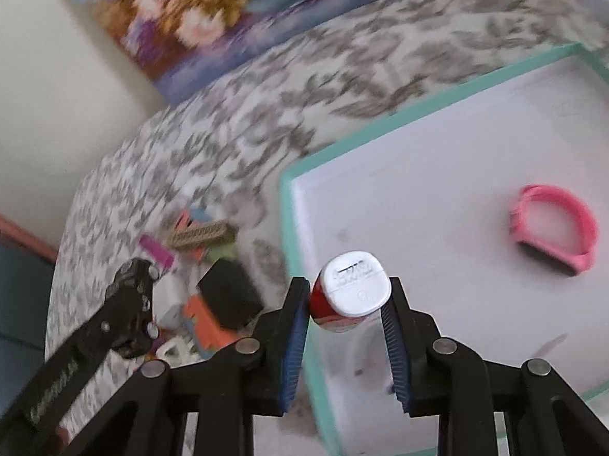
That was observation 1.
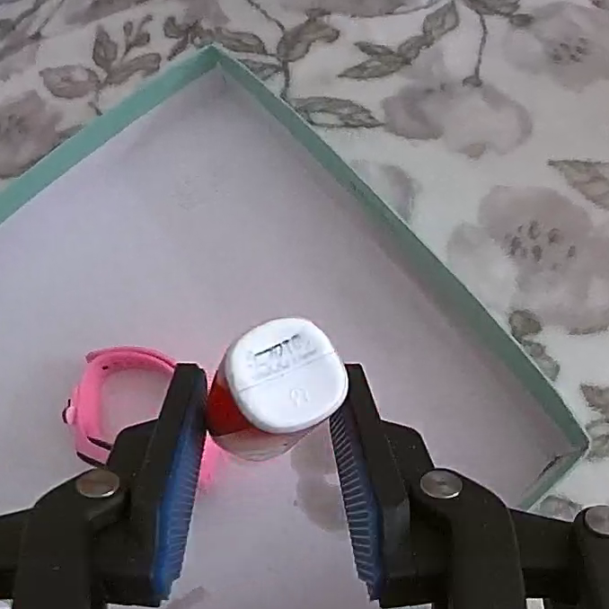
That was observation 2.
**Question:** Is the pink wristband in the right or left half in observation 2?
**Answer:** Left

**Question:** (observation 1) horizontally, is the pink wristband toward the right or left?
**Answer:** Right

